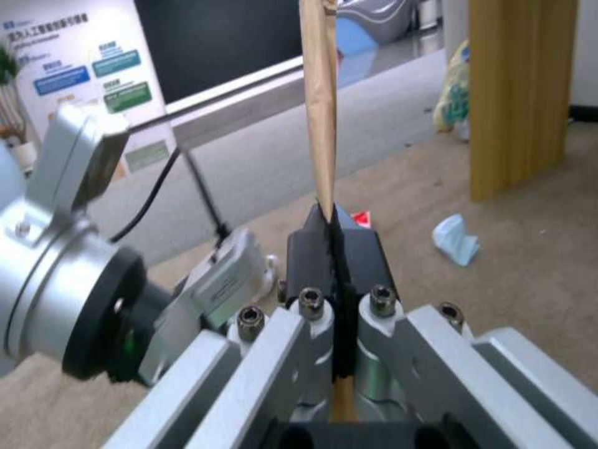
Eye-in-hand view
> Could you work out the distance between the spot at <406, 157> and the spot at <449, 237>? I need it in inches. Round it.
Around 27 inches, point to point.
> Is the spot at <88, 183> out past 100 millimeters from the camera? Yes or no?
yes
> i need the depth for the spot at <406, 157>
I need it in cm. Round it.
The camera is 142 centimeters from the spot at <406, 157>.
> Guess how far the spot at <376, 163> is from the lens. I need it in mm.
Its depth is about 1459 millimeters.
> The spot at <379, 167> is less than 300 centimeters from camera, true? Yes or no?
yes
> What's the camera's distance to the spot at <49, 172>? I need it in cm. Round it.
The camera is 16 centimeters from the spot at <49, 172>.
